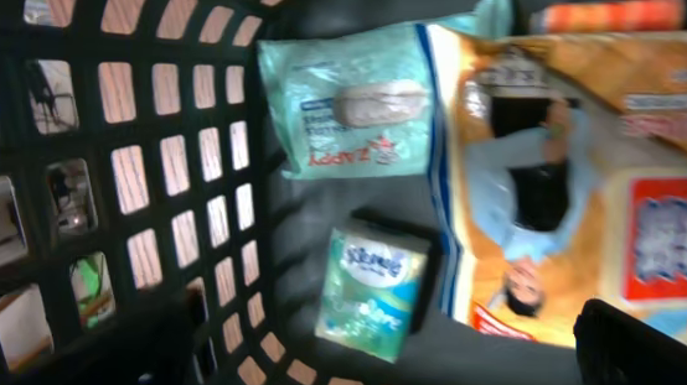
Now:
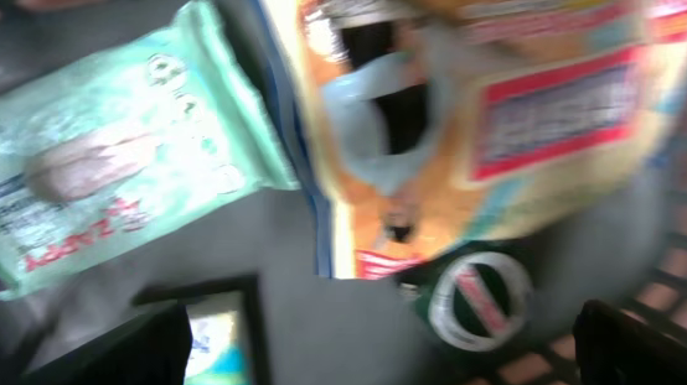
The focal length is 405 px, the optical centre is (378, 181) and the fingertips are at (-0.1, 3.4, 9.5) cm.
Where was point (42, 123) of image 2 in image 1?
[358, 65]
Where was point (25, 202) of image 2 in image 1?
[326, 118]
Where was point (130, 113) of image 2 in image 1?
[417, 75]
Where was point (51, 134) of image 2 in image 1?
[360, 75]
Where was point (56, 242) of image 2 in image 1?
[332, 152]
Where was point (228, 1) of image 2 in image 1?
[525, 1]
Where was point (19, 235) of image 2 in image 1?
[313, 139]
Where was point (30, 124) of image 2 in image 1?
[351, 64]
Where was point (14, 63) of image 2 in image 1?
[351, 14]
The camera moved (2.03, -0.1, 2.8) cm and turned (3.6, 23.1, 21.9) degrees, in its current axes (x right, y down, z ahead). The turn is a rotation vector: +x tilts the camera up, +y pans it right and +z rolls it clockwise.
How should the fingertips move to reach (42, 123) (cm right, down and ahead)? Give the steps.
Same point in image 1: (358, 65)
Lens distortion: small
Corrected for the turn = (358, 65) rotated by (-3.6, -23.1, -21.9) degrees = (143, 130)
Shift in x = 143 - 42 = 101 px
Pixels from centre = 143 - 378 = -235 px
Depth = (focal length × move right - pixels from centre × move ahead) / shift = (405 × 2.03 - (-235) × 2.8) / 101 = (822.15 - (-658)) / 101 = 1480.15 / 101 = 14.7 cm
Right of the camera ≈ -12.4 cm
Down from the camera ≈ -2.2 cm
From the fingertips = (right, down, depth) - fingertips = (-12.4, -2.2, 14.7) - (-0.1, 3.4, 9.5) = (-12.3, -5.6, 5.2) cm
Between the fingers? no
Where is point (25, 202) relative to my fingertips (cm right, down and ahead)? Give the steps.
Same point in image 1: (326, 118)
Lens distortion: small
Corrected for the turn = (326, 118) rotated by (-3.6, -23.1, -21.9) degrees = (126, 198)
Shift in x = 126 - 25 = 101 px
Pixels from centre = 126 - 378 = -252 px
Depth = (focal length × move right - pixels from centre × move ahead) / shift = (405 × 2.03 - (-252) × 2.8) / 101 = (822.15 - (-705.6)) / 101 = 1527.75 / 101 = 15.1 cm
Right of the camera ≈ -13.4 cm
Down from the camera ≈ 0.8 cm
From the fingertips = (right, down, depth) - fingertips = (-13.4, 0.8, 15.1) - (-0.1, 3.4, 9.5) = (-13.3, -2.6, 5.6) cm
Between the fingers? no
